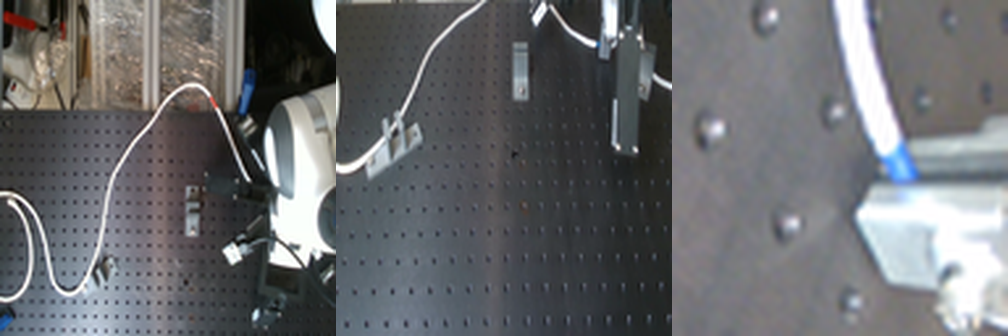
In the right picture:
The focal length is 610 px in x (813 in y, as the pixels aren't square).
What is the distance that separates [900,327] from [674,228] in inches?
2.76

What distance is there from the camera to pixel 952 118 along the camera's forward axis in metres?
0.179

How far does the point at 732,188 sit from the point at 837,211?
30 millimetres

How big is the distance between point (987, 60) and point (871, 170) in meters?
0.063

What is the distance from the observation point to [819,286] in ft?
0.461

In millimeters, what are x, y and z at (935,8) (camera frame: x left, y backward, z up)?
(-28, -176, 35)

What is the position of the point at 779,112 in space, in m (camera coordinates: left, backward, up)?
(0.013, -0.134, 0.009)

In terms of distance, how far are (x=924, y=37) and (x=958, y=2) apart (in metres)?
0.021

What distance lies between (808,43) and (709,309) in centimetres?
5.2

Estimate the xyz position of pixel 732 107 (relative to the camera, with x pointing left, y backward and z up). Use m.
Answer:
(0.022, -0.126, 0.010)

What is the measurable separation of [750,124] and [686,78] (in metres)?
0.017

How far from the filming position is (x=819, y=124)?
142mm

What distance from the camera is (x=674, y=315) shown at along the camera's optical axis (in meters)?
0.114

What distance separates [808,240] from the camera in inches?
5.45

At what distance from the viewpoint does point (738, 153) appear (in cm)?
12.6

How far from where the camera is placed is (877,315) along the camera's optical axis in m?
0.154

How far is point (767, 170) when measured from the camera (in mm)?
131

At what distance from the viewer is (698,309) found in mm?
118
